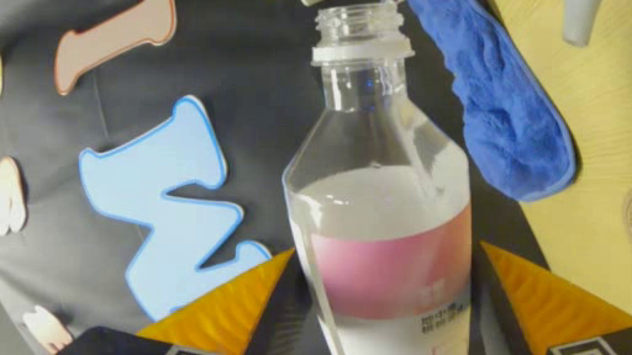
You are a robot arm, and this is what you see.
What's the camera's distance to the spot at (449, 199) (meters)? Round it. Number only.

0.10

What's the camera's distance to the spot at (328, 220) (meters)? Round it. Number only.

0.11

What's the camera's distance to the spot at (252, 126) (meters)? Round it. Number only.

0.52

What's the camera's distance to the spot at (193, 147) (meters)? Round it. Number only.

0.53

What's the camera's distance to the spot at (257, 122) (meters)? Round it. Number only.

0.52

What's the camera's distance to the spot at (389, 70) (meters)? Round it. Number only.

0.10

